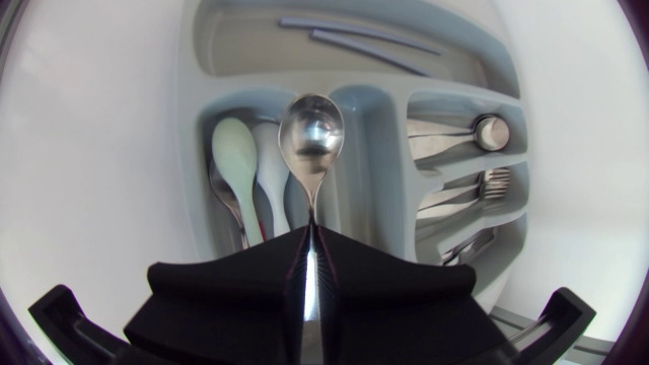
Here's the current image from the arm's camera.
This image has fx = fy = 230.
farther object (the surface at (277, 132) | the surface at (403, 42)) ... The surface at (403, 42)
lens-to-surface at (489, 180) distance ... 22 cm
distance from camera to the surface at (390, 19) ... 17 cm
